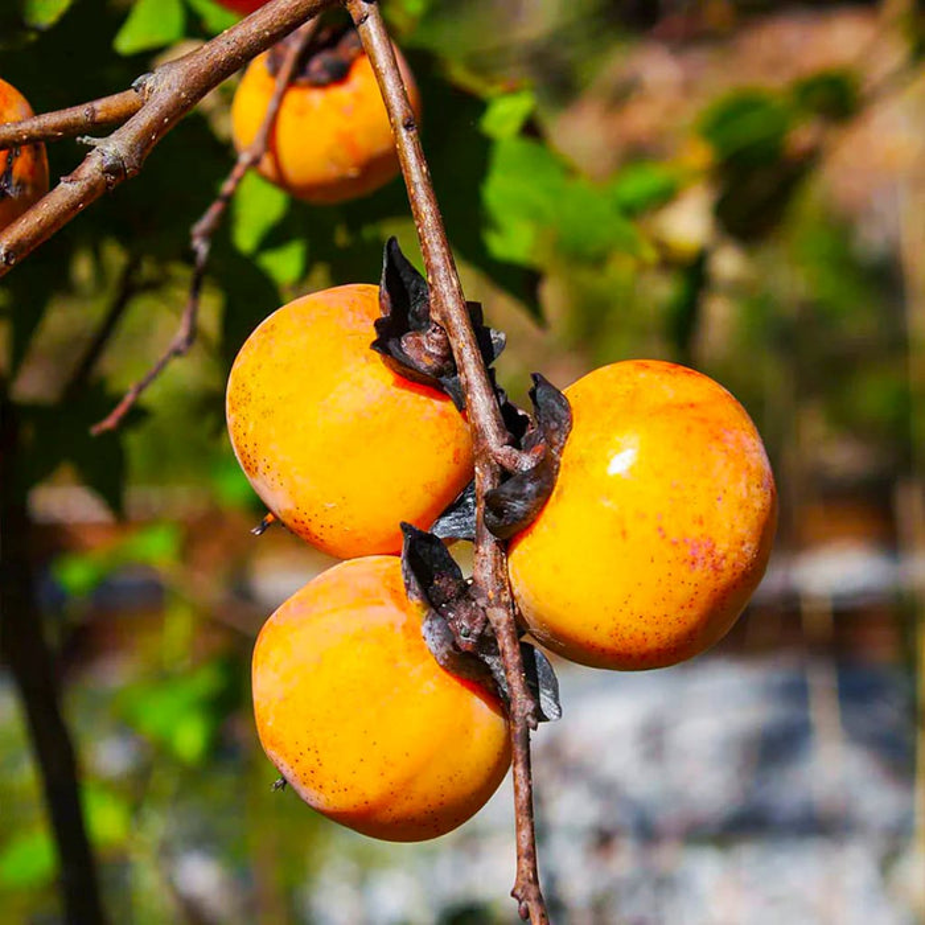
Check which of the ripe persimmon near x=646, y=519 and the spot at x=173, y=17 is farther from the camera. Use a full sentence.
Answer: Between the ripe persimmon near x=646, y=519 and the spot at x=173, y=17, the one lying at greater depth is the spot at x=173, y=17.
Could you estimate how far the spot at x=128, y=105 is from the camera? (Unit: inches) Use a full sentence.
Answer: Relative to the camera, the spot at x=128, y=105 sits at a depth of 15.7 in.
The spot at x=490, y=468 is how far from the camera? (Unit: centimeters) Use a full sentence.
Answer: In camera coordinates, the spot at x=490, y=468 has a depth of 39.1 cm.
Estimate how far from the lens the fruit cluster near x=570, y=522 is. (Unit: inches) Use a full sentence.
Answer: The distance between the lens and the fruit cluster near x=570, y=522 is 15.7 in.
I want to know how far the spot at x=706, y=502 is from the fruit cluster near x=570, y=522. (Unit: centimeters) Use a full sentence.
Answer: The spot at x=706, y=502 and the fruit cluster near x=570, y=522 are 3.0 cm apart.
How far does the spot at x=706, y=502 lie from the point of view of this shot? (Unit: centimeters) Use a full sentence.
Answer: Looking through the camera, the spot at x=706, y=502 is about 39.9 cm away.
